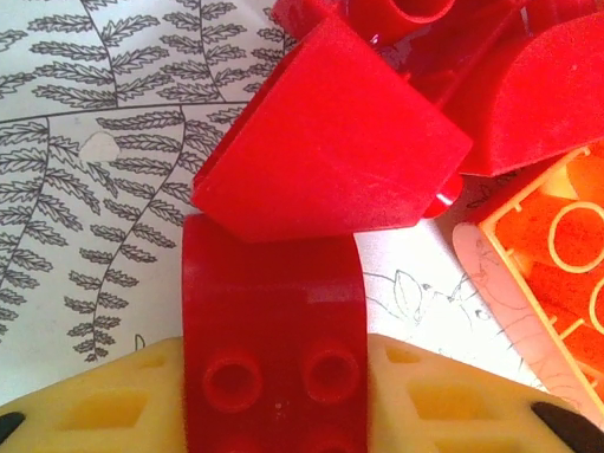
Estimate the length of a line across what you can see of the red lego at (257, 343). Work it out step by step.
Actual size ≈ 3.1 cm
Edge pixels: (183, 343), (367, 343)
Size in the image = 367 − 183 = 184 px
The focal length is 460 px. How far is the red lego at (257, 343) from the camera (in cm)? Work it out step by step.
Distance from the camera = focal length × actual size ÷ size in the image = 460 × 3.1 ÷ 184 = 7.8 cm
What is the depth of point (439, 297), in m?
0.10
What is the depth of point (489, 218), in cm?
7.8
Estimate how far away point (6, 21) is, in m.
0.08
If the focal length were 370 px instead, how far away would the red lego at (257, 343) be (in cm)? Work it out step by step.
Distance from the camera = focal length × actual size ÷ size in the image = 370 × 3.1 ÷ 184 = 6.2 cm
